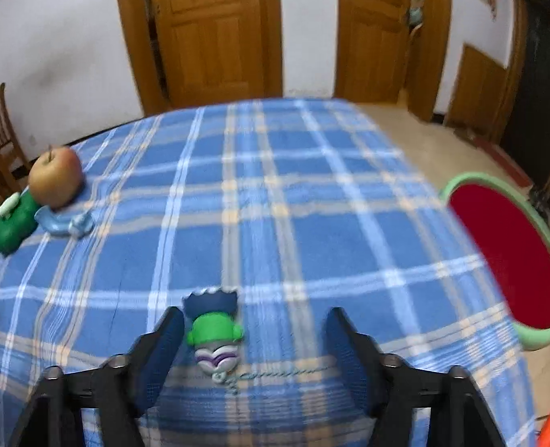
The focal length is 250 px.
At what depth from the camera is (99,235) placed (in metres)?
0.170

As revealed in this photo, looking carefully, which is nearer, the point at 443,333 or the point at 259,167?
the point at 443,333

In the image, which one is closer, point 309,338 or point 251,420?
point 251,420

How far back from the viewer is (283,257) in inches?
6.20

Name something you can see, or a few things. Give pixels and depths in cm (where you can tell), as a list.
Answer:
- string [282, 373]
- wrapper [64, 220]: 17.5 cm

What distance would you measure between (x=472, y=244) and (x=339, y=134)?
191 mm

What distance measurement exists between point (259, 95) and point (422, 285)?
1.859m

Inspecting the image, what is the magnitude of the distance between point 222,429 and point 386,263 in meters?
0.139

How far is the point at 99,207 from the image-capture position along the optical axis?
195mm

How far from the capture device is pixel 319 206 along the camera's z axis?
191mm

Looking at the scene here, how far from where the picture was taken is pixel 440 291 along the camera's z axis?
137 millimetres

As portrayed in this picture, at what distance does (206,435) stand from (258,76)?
6.249 feet

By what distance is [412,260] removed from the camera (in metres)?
0.155

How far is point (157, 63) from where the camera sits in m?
1.459

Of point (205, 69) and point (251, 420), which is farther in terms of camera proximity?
point (205, 69)

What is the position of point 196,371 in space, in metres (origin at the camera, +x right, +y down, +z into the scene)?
(-0.040, 0.075, 0.106)

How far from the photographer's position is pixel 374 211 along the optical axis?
0.188 meters

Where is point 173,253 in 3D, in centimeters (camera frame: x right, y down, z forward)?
(-6.9, 2.0, 15.9)
